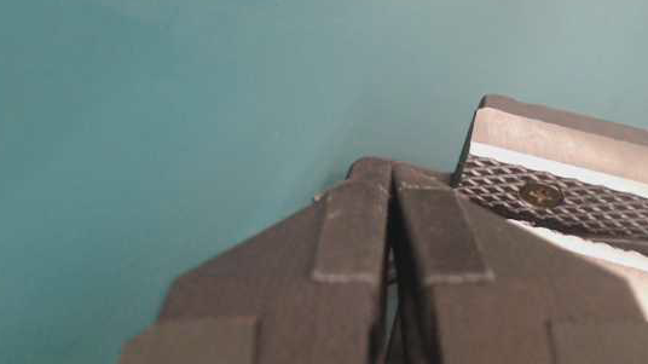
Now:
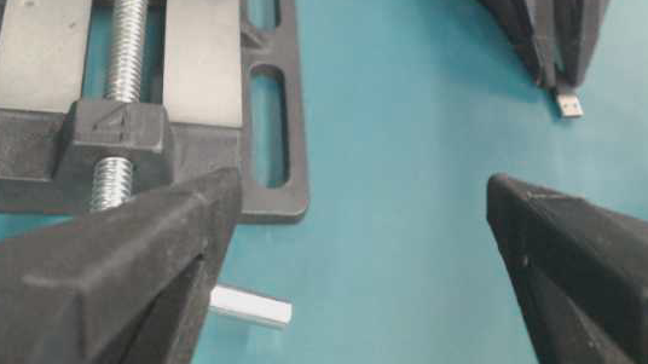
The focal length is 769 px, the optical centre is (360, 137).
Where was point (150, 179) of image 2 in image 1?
out of view
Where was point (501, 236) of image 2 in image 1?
on the gripper
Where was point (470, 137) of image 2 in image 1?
out of view
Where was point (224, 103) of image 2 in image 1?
out of view
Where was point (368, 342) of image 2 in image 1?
out of view
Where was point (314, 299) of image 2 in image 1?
out of view
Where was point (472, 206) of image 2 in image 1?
out of view
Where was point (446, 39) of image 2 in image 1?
out of view
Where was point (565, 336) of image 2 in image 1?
on the gripper
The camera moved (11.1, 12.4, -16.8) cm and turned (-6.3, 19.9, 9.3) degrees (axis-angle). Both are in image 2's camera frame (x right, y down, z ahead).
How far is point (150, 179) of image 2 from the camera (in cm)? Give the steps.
Same point in image 1: out of view, so can't triangulate
Depth: about 30.2 cm
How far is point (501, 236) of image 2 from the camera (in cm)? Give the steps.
Same point in image 1: it moves with the camera, so can't triangulate
Depth: about 16.0 cm
